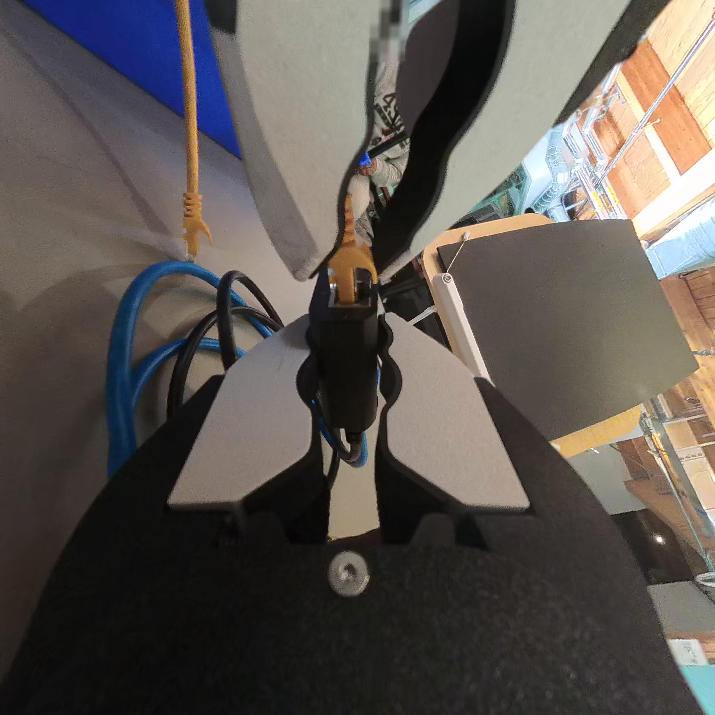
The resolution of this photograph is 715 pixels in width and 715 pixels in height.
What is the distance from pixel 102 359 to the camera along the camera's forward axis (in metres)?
0.129

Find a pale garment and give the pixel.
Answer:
(391,120)

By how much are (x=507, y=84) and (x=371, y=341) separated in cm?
6.7

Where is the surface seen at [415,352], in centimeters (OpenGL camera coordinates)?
(1.8, 0.2, -10.5)

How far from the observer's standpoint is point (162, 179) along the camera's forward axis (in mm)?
194

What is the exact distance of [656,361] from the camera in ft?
1.694

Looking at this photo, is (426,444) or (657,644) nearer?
(657,644)

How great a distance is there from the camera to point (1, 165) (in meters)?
0.117

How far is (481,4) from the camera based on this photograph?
2.25 inches

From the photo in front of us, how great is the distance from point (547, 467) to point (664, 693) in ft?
0.109

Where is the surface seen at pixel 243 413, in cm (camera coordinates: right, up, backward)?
(-2.8, -1.4, -8.2)

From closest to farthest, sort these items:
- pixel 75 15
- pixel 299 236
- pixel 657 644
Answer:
1. pixel 657 644
2. pixel 299 236
3. pixel 75 15

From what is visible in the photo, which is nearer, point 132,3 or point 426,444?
point 426,444

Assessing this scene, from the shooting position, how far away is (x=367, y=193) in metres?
2.016

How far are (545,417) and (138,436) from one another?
44.4 centimetres

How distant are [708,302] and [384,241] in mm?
5712

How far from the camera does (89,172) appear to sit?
14.9 centimetres

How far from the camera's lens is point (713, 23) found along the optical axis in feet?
7.077
